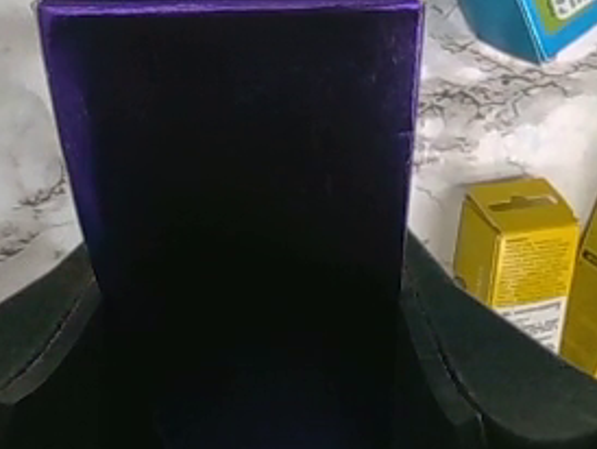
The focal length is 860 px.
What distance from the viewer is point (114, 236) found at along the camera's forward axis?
98 millimetres

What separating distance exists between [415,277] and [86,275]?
4.3 centimetres

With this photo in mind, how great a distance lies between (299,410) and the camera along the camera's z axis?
4.52 inches

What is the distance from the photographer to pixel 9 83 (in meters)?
0.26

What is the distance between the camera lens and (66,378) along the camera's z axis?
88 millimetres

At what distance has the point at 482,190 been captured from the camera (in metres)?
0.34

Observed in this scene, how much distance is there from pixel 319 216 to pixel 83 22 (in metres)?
0.03

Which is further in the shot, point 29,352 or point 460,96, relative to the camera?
point 460,96

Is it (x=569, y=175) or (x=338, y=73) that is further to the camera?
(x=569, y=175)

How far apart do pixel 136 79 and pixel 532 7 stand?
206 millimetres

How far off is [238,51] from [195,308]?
0.03 m

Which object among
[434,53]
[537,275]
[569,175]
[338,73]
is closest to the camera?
[338,73]

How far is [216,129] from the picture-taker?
0.297 feet

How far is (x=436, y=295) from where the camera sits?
0.11 meters

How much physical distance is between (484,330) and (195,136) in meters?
0.04

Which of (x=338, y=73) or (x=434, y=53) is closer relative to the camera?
(x=338, y=73)

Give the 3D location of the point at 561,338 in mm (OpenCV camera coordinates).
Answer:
(105, 45, 346)

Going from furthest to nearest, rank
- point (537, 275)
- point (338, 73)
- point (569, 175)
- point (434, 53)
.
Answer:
point (569, 175), point (537, 275), point (434, 53), point (338, 73)

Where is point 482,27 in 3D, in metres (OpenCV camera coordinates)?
(0.065, -0.070, 0.295)

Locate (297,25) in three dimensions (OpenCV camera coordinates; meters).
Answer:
(0.000, -0.020, 0.084)

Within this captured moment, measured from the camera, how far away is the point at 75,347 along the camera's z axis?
0.305 feet

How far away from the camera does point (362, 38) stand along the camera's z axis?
8.5cm
